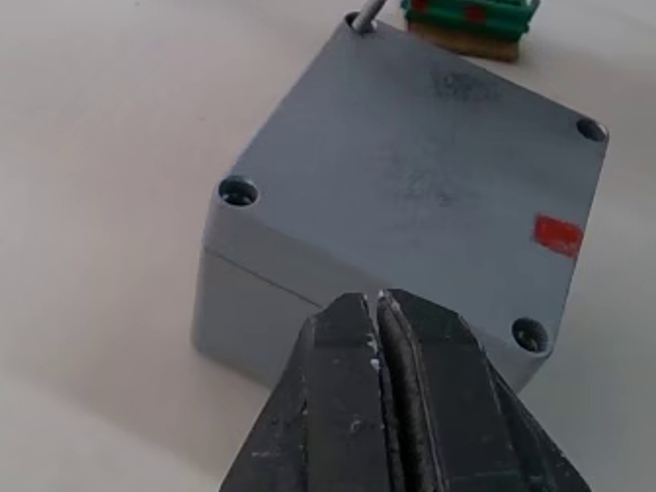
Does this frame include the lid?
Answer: Yes.
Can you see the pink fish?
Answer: No.
